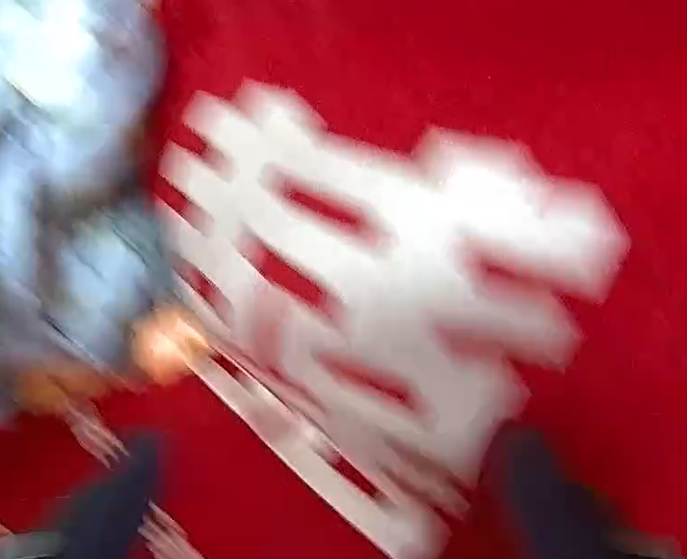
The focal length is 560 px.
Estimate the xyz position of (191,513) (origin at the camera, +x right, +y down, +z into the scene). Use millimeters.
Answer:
(-119, 184, 403)

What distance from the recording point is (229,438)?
466 mm

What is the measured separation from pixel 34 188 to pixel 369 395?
31.5 cm

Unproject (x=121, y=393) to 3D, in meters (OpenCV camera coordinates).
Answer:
(-0.213, 0.110, 0.502)

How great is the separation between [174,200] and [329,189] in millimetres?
196

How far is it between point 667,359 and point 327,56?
267 mm

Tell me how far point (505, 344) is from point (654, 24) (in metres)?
0.177

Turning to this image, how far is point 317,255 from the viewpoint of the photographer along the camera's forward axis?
35.9 cm

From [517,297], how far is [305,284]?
15.0 cm

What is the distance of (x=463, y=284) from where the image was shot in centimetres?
28.8

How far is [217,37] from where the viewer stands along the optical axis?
0.421 meters

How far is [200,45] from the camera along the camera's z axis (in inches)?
17.41

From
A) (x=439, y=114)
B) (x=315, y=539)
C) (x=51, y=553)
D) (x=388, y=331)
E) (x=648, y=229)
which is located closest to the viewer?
(x=51, y=553)

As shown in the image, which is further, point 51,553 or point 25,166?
point 25,166

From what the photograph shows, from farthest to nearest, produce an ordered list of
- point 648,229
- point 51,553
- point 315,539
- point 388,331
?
1. point 315,539
2. point 388,331
3. point 648,229
4. point 51,553

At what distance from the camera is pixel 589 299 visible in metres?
0.245

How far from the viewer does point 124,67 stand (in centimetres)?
44.0

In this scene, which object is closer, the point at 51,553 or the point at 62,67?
the point at 51,553

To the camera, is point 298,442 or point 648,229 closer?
point 648,229

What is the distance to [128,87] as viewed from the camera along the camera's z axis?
0.445 meters

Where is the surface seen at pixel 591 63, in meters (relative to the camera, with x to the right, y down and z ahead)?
(0.114, -0.099, 0.224)

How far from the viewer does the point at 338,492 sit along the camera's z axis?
426mm

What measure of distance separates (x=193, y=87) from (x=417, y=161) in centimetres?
25.6
